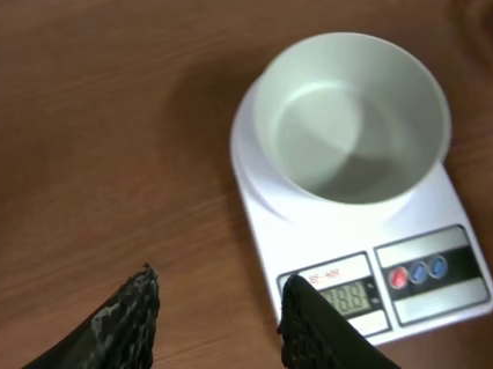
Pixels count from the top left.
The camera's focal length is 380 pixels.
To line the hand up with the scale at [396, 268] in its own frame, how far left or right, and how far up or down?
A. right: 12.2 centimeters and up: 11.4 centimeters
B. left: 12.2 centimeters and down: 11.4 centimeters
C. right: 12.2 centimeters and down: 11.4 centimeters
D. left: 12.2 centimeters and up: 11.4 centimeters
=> C
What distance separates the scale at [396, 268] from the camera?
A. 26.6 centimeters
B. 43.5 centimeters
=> A
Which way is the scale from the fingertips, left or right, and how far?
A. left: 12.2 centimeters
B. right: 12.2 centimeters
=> B
